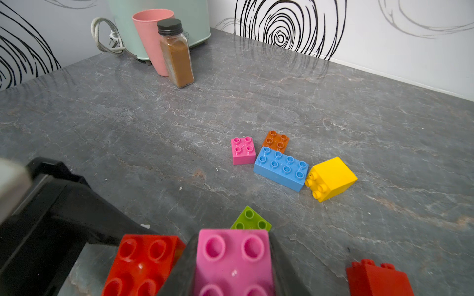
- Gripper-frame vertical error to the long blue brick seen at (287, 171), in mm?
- Down by 30 mm
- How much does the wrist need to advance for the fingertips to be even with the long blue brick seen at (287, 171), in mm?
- 111 mm
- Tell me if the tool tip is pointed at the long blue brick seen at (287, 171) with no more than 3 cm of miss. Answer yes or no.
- No
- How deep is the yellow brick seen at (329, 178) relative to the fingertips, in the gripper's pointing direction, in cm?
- 9.2 cm
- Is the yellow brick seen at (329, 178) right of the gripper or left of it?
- Right
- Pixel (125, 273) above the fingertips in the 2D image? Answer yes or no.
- No
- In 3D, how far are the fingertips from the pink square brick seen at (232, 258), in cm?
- 2.8 cm
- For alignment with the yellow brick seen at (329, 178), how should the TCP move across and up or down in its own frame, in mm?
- Right by 110 mm, down by 26 mm
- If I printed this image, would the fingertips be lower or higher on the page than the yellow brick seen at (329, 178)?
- Lower
